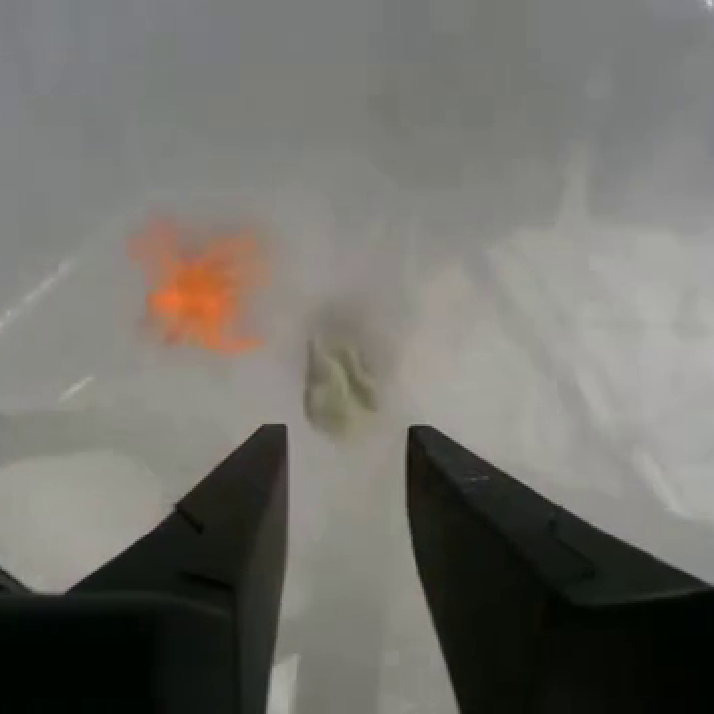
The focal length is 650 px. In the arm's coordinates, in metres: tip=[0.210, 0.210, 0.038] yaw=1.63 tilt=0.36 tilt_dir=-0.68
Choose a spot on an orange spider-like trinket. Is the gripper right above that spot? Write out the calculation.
Orange spider-like trinket: pixel (205, 276)
Going straight down, the gripper lands at: (395, 326)
Offset right in the image ~ -0.044 m
Offset up in the image ~ 0.009 m
Image right, in the arm's axes = (cos(yaw), sin(yaw)) = (cos(1.63), sin(1.63)) = (-0.059, 0.998)
Image up, in the arm's axes = (-sin(yaw), cos(yaw)) = (-0.998, -0.059)
Move = offset right * image right + offset up * image up = -0.044 * (-0.059, 0.998) + 0.009 * (-0.998, -0.059) = (-0.006, -0.044) m
Goal = tip + move = (0.210, 0.210) + (-0.006, -0.044) = (0.204, 0.166) m
Distance to move = sqrt((-0.006)**2 + (-0.044)**2) = 0.044 m
Lined up (within 0.02 m)? 0.044 >= 0.02, so no
